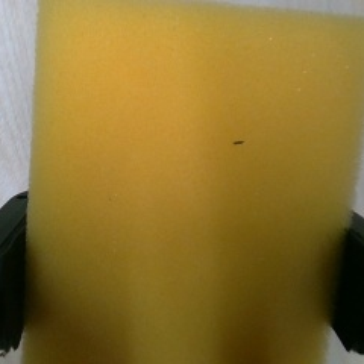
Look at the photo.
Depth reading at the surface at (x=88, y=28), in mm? 59 millimeters
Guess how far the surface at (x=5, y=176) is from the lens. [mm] 122 millimeters
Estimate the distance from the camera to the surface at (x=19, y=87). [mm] 119 millimeters
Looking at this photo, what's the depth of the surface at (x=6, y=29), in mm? 116 millimeters
